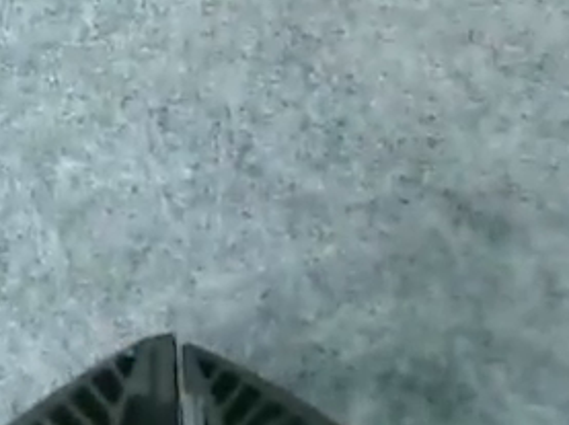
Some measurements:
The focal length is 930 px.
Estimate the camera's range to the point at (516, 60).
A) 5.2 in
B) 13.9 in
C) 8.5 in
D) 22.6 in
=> C
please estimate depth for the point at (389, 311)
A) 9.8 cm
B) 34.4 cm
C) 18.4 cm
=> C
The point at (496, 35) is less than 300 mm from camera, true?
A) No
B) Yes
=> B
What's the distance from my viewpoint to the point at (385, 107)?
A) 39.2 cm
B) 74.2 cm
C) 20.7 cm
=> C
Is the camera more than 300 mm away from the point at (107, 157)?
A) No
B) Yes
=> A
